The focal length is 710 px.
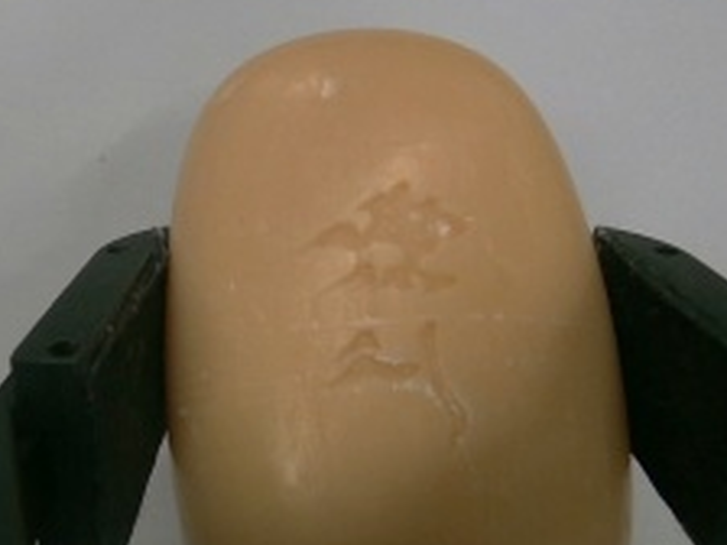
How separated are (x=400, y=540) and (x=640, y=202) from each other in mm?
108

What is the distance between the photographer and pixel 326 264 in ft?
0.261

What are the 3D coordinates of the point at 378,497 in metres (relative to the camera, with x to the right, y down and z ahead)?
(0.001, 0.023, 0.073)

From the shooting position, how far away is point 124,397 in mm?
74

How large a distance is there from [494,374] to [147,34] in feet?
0.407

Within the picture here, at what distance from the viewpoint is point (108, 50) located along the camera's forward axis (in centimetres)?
15.7

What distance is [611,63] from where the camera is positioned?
0.547 ft

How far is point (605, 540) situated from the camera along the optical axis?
0.081 m

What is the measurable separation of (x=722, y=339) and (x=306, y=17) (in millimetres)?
124

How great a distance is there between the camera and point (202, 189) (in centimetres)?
8.7

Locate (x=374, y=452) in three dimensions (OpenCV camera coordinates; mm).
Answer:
(1, 18, 73)

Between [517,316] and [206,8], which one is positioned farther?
[206,8]

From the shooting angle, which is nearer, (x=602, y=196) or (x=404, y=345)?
(x=404, y=345)

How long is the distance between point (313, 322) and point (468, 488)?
0.077ft

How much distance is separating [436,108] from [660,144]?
3.65 inches

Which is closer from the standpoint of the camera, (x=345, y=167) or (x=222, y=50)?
(x=345, y=167)

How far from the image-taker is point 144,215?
0.474 ft

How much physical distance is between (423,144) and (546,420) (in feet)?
0.112

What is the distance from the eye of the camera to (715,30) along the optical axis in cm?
17.2

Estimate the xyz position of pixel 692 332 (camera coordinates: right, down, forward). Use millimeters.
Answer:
(35, 6, 78)

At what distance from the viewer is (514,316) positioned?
0.080m
